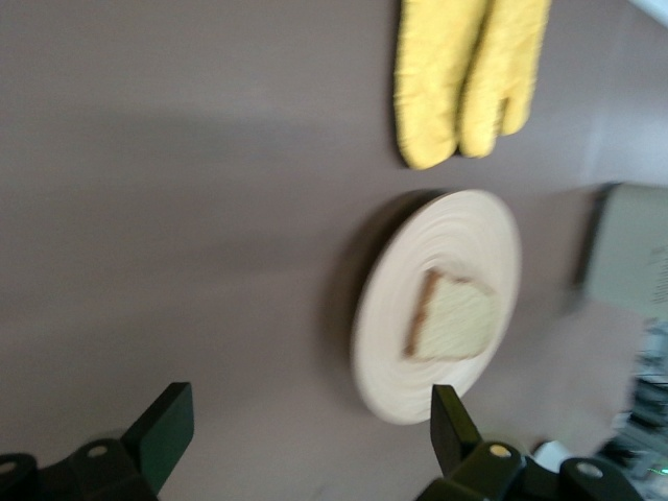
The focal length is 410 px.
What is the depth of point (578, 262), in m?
0.81
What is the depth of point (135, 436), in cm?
11.6
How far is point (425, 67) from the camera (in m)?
0.41
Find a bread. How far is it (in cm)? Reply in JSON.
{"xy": [455, 317], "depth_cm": 52.6}
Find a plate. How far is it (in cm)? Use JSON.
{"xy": [462, 234], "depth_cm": 49.4}
